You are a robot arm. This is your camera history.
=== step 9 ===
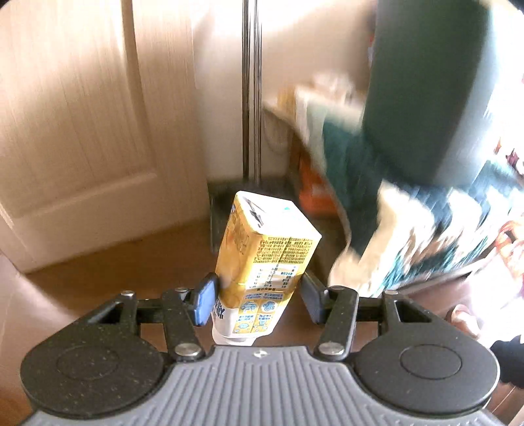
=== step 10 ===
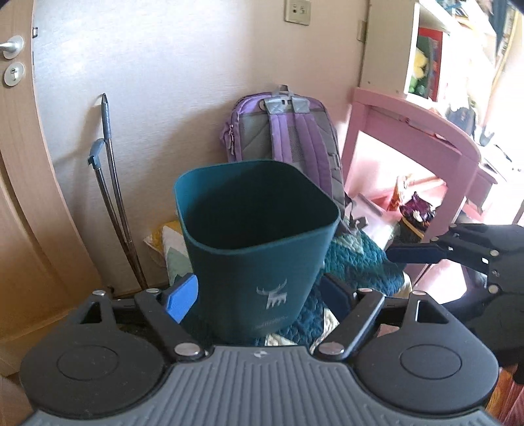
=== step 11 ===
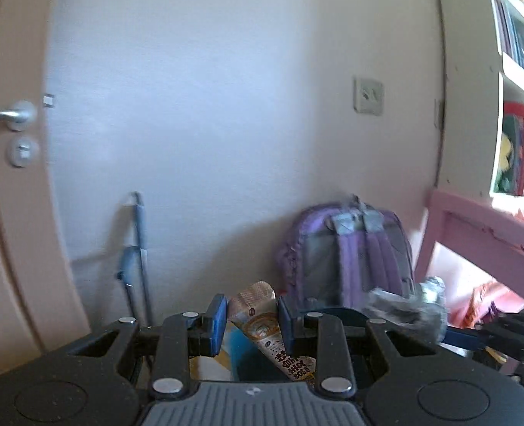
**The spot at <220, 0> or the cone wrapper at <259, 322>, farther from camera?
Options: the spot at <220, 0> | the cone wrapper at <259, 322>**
the spot at <220, 0>

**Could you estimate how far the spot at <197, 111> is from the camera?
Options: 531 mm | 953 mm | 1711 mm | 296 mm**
531 mm

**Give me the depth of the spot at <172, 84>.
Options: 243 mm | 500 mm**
500 mm

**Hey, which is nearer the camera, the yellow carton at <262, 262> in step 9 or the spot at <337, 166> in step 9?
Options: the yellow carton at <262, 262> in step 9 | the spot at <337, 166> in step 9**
the yellow carton at <262, 262> in step 9

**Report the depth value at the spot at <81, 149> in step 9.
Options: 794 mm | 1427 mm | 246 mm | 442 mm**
442 mm

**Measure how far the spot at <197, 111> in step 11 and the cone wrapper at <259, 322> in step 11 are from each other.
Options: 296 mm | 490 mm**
490 mm

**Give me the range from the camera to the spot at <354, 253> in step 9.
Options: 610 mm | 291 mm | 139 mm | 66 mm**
291 mm

